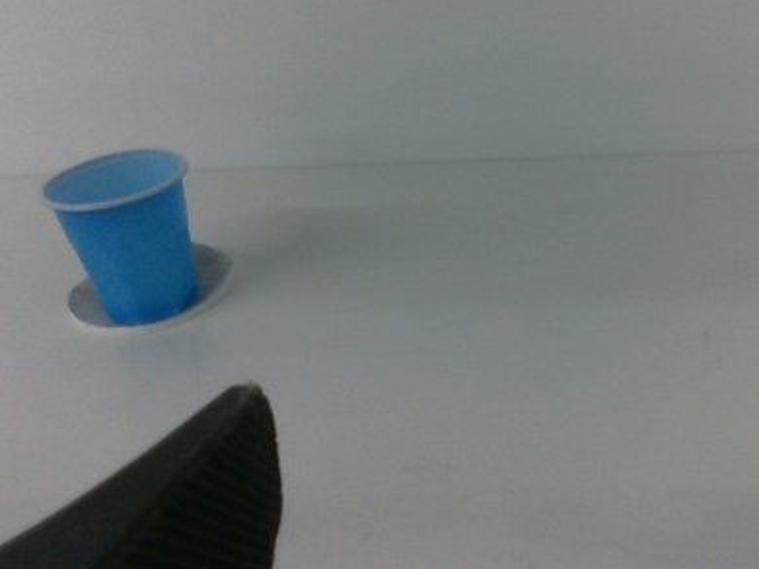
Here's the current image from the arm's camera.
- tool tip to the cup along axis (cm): 31.0
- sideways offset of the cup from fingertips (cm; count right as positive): -19.6
